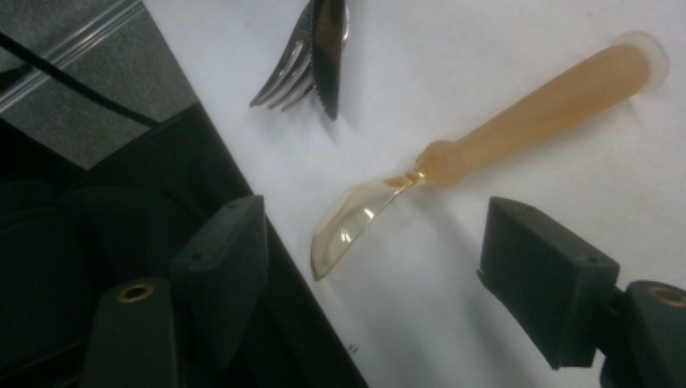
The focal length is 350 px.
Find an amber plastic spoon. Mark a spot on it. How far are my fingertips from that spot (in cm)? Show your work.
Where the fingertips would meet: pixel (370, 214), depth ≈ 11.2 cm
Amber plastic spoon: pixel (487, 136), depth ≈ 11.3 cm
Ahead = object depth - fingertip depth = 11.3 - 11.2 = 0.1 cm
Right of the fingertips ≈ 3.8 cm
Down from the fingertips ≈ -2.5 cm
Straight-line distance = sqrt(ahead^2 + right^2 + down^2) = sqrt(0.1^2 + 3.8^2 + (-2.5)^2) = 4.5 cm
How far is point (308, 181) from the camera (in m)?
0.134
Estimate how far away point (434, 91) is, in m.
0.135
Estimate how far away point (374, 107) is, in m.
0.137
